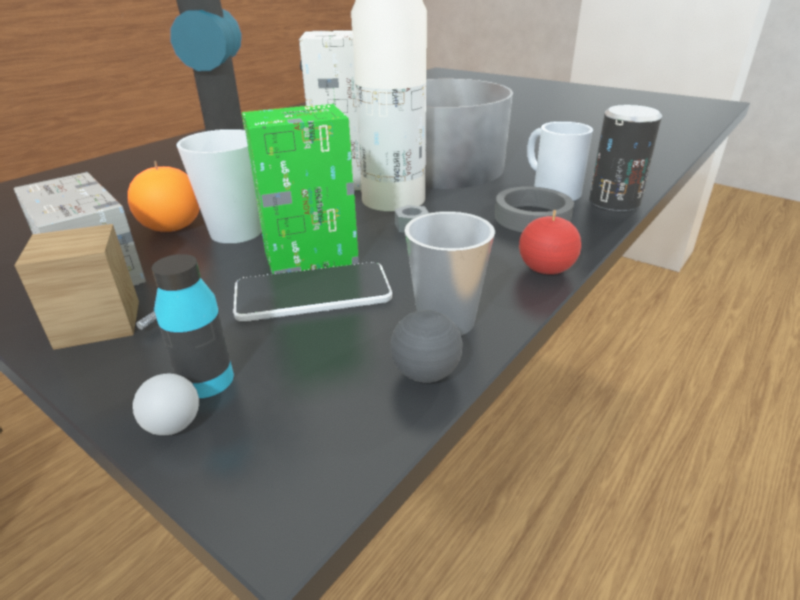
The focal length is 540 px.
When the cup at pixel (449, 269) and point (562, 69) are compared by distance to the camera, the closer is the cup at pixel (449, 269).
The z-distance from the camera to point (31, 96) is 259 cm.
Relative to the camera, point (195, 403) sits at a depth of 38 cm.
Of point (298, 90) and the can at pixel (624, 157), the lower depth value goes to the can at pixel (624, 157).
The vector from point (392, 362) to the can at pixel (624, 157) has a length of 42 cm.
